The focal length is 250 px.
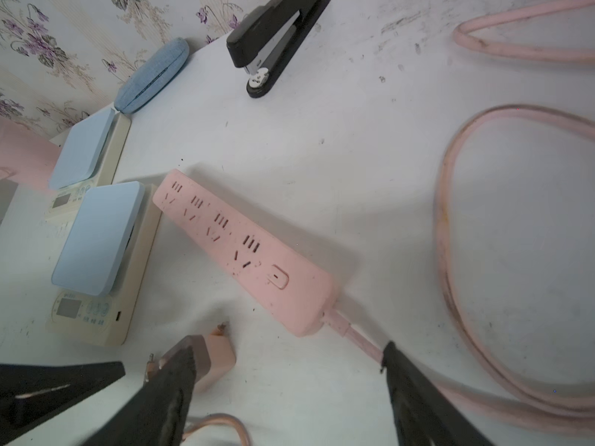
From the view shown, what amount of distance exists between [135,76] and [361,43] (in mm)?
363

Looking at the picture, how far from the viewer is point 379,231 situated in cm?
19.3

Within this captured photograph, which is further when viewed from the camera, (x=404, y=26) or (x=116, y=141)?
(x=116, y=141)

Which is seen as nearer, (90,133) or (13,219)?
(90,133)

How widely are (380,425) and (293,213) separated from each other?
15.2 cm

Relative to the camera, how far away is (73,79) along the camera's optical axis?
47.9 cm

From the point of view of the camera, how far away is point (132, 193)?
0.28 m

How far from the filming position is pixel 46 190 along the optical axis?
1.483ft

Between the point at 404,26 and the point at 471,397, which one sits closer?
the point at 471,397

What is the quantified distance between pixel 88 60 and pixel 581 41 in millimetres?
672

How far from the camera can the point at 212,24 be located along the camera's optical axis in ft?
1.36

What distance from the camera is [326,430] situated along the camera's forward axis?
163mm

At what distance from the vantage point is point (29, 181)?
0.43 metres

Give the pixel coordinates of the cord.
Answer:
[350, 333]

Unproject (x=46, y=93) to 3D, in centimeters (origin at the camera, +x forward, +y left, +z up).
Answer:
(50.0, 53.2, 25.5)

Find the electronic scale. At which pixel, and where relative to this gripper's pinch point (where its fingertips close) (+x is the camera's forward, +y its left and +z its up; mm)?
[99,239], offset (186, 228, 32)

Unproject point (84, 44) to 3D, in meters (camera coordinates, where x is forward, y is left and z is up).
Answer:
(0.428, 0.383, 0.300)

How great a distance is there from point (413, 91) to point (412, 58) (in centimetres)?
3.7

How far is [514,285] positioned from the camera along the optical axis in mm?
152

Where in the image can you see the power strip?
(246, 255)
